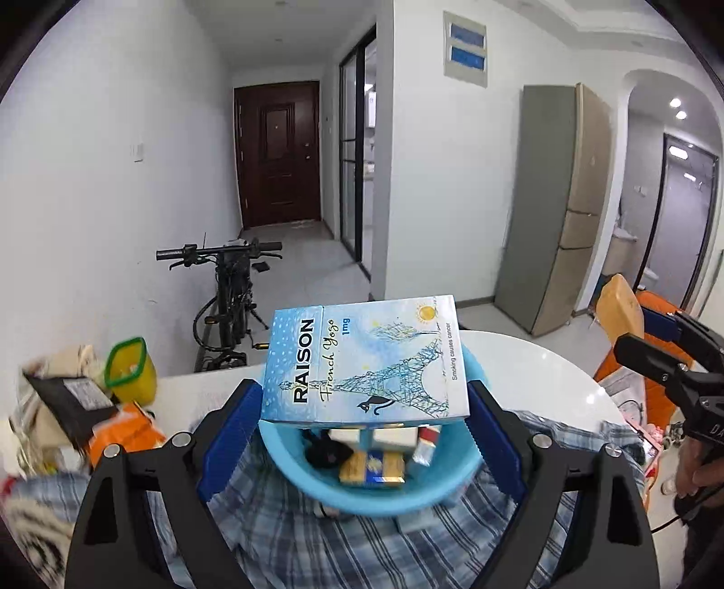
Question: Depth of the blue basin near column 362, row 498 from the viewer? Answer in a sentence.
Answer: Along the camera's viewing axis, the blue basin near column 362, row 498 is 234 millimetres out.

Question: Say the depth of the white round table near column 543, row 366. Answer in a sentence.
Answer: The distance from the camera to the white round table near column 543, row 366 is 540 millimetres.

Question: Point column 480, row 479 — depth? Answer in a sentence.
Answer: The range from the camera to point column 480, row 479 is 329 millimetres.

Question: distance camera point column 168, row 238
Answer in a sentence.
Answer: The distance from the camera to point column 168, row 238 is 1209 millimetres.

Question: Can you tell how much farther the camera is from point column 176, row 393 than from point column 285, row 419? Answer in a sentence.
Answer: Point column 176, row 393 sits deeper in the scene than point column 285, row 419, by 356 millimetres.

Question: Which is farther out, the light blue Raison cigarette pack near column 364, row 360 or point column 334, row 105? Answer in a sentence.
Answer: Looking at the light blue Raison cigarette pack near column 364, row 360 and point column 334, row 105, the one further back is point column 334, row 105.

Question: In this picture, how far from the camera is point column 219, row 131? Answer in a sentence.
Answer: From the lens, point column 219, row 131 is about 2242 millimetres away.

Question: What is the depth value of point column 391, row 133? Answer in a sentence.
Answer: The estimated depth of point column 391, row 133 from the camera is 1300 millimetres.

